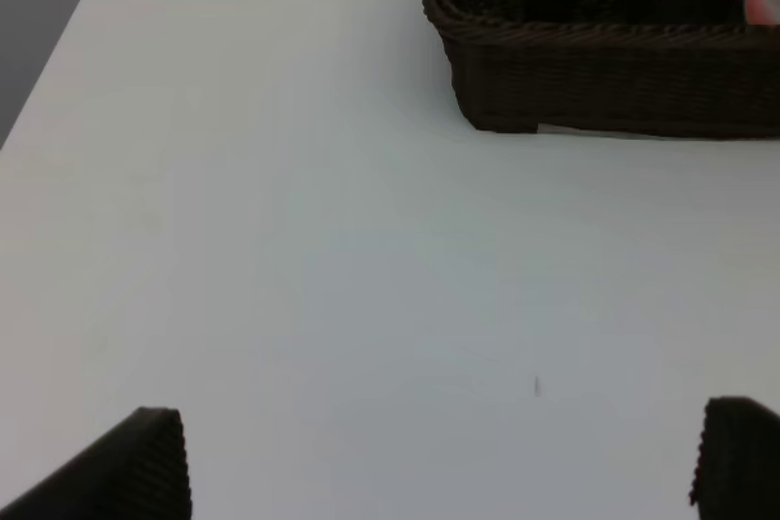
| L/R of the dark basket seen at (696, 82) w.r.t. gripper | right |
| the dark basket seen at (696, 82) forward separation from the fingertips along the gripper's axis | 38.2 cm |
